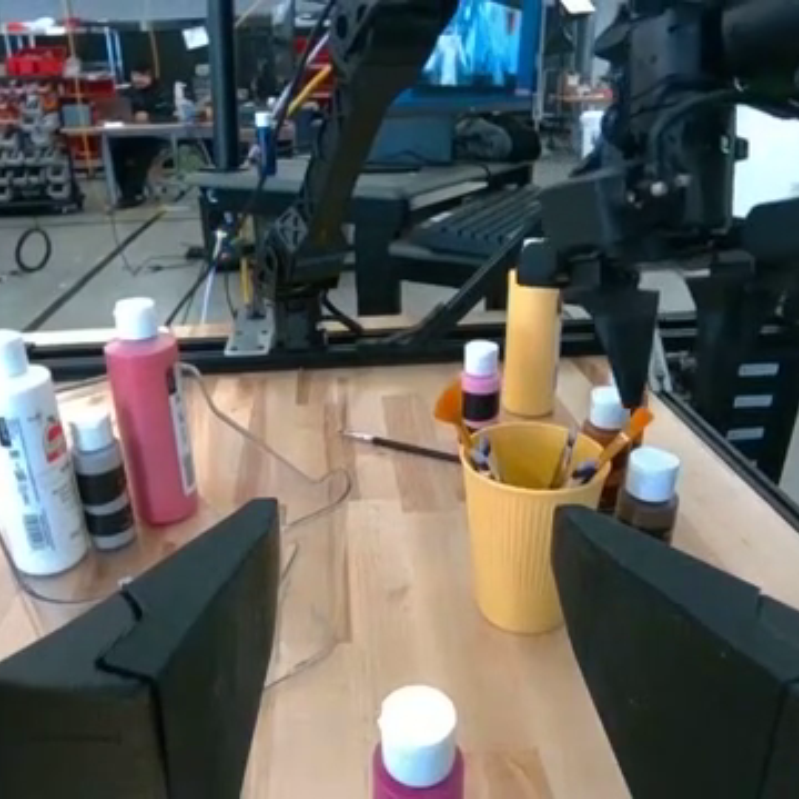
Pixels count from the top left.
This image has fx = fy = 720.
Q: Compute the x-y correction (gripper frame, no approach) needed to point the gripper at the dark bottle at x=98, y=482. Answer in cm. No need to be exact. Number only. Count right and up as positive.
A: (-19, -17)
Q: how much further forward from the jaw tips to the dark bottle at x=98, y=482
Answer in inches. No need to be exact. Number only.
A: 14
